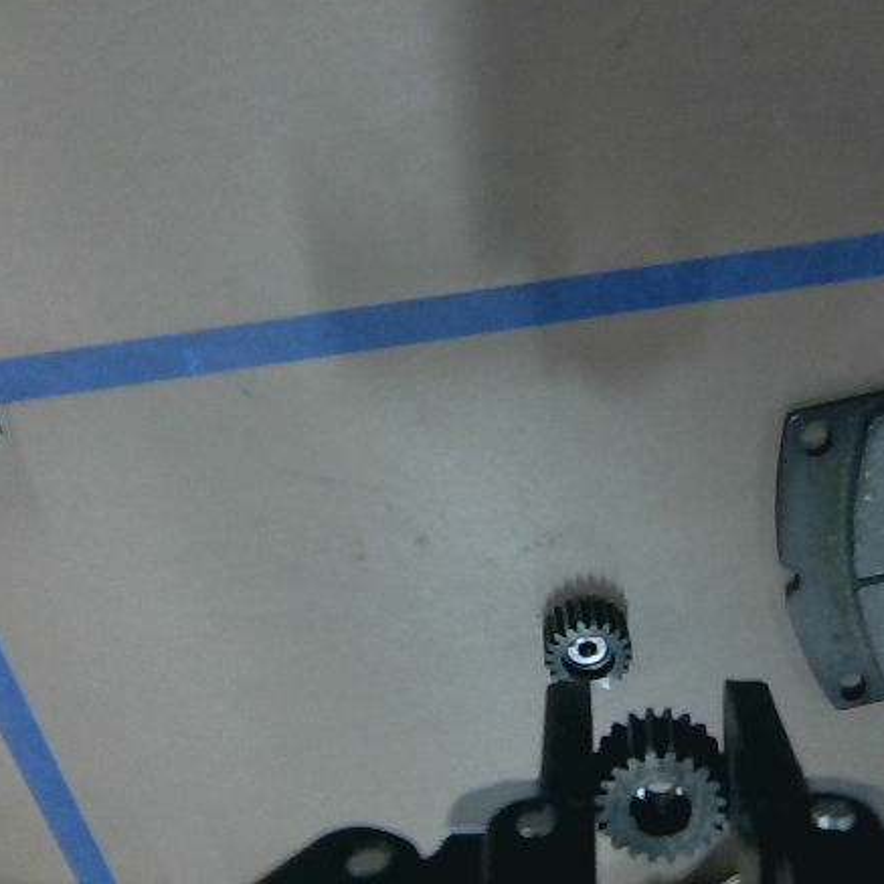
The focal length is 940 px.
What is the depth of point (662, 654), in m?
0.241
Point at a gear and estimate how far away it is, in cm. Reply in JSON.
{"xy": [585, 630], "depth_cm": 22.2}
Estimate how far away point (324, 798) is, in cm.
25.1
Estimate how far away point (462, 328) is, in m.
0.202
